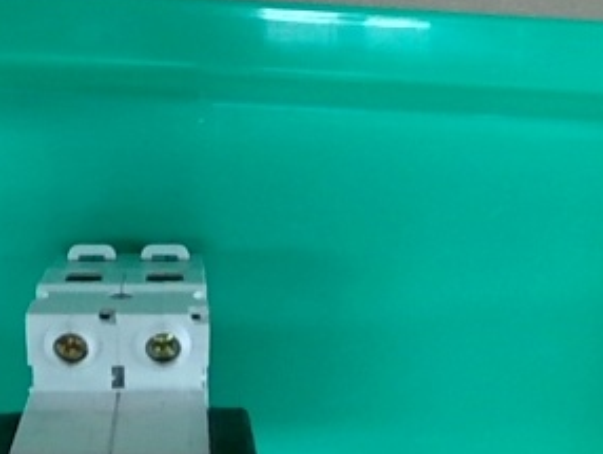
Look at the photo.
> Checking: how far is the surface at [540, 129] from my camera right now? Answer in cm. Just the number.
20.3
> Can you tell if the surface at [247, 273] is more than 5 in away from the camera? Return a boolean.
True
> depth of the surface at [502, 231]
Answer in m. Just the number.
0.210
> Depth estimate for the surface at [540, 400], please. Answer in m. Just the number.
0.226
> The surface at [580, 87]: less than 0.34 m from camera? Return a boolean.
True
